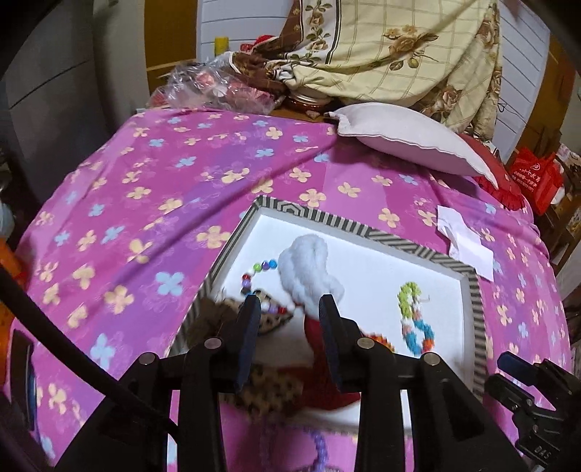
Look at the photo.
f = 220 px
**Need depth of pixel (x=265, y=268) from the camera. [millimetres]**
around 250 millimetres

**What's the distance from my viewpoint to pixel (x=106, y=273) in millimetres?**
around 211 millimetres

**What's the front-to-back distance from pixel (x=254, y=203) to pixel (x=345, y=109), relative to the camera in millimetres?**
around 230 millimetres

**Is pixel (x=335, y=81) in excess of 1000 millimetres from the lens? Write 1 for yes and 0 for no.**
0

**I need the actual distance from pixel (x=345, y=109) to pixel (x=265, y=268), not the on-screen one. [millimetres]**
around 488 millimetres

**Give the depth of pixel (x=417, y=292) relative to the camera. [millimetres]**
around 250 millimetres

